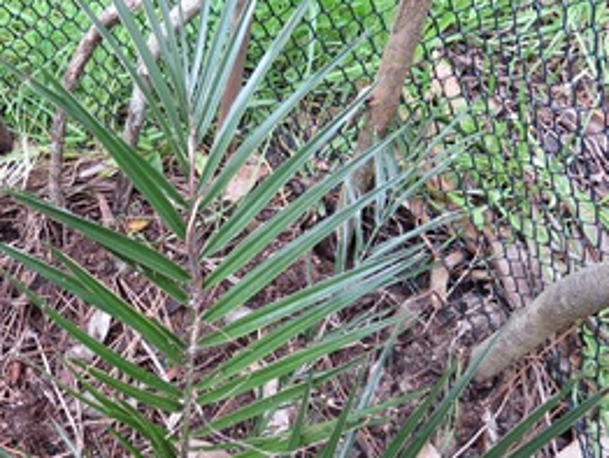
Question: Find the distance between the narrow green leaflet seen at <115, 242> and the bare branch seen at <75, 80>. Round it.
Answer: About 0.5 metres

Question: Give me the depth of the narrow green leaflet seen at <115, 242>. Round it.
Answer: About 1.1 metres

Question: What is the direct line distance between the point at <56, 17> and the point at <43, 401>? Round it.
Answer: About 0.5 metres

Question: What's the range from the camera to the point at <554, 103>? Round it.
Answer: About 1.6 metres

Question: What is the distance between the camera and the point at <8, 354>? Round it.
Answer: About 1.5 metres

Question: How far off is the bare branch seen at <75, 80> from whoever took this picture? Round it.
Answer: About 1.5 metres

